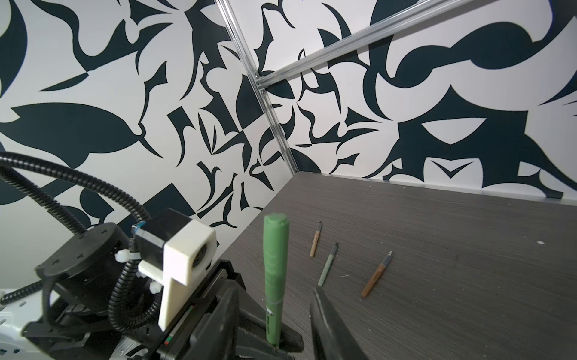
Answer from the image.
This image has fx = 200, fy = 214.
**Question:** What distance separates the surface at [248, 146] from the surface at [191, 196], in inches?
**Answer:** Estimated: 11.6 inches.

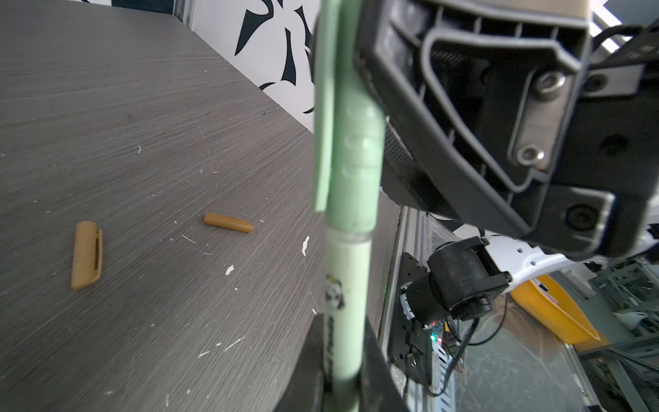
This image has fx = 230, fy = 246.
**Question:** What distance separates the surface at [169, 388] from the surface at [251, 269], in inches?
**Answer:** Estimated: 4.7 inches.

